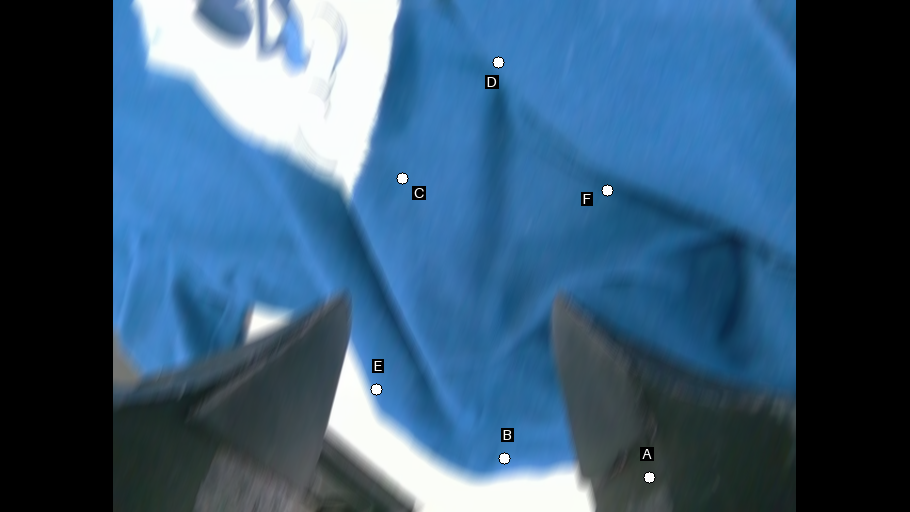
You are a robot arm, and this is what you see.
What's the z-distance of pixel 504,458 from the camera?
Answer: 9.7 inches from the camera.
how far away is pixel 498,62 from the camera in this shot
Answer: 6.6 inches.
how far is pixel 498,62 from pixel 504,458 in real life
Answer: I'd say 8.4 inches.
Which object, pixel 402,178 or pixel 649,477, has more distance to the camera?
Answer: Pixel 402,178 is the farther one.
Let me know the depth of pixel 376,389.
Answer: Estimated at 9.3 inches.
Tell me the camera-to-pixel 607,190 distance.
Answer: It's 7.3 inches away.
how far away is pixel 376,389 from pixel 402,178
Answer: Best guess: 4.7 inches.
